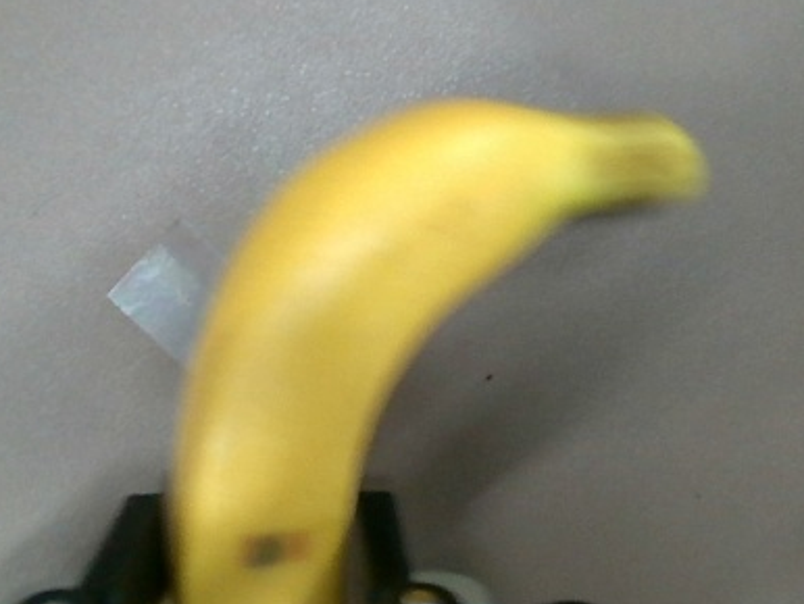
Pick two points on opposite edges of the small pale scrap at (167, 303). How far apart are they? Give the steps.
True size ≈ 2.2 cm
Opposite edges: (142, 332), (213, 253)
Apparent size = √((213 − 142)² + (332 − 253)²) = 106 px
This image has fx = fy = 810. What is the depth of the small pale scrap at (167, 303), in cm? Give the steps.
Depth = focal length × true size / apparent size = 810 × 2.2 / 106 = 16.8 cm
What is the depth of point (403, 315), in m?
0.146
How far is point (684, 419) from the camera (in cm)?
17.5
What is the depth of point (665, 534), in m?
0.175
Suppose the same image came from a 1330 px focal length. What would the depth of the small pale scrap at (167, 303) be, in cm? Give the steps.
Depth = focal length × true size / apparent size = 1330 × 2.2 / 106 = 27.6 cm
